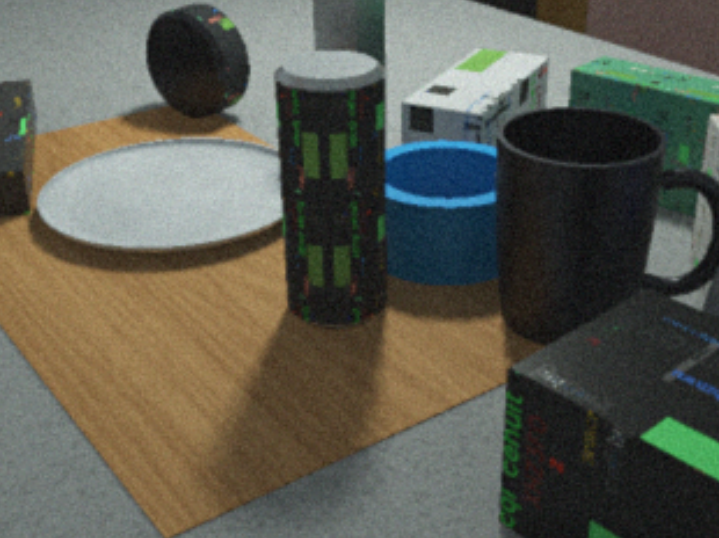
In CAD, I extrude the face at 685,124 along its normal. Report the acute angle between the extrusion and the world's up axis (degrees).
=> 90°
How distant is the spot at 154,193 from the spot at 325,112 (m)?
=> 0.241 m
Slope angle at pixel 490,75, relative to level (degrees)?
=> 0°
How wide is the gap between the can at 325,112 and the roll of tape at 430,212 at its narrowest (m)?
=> 0.018 m
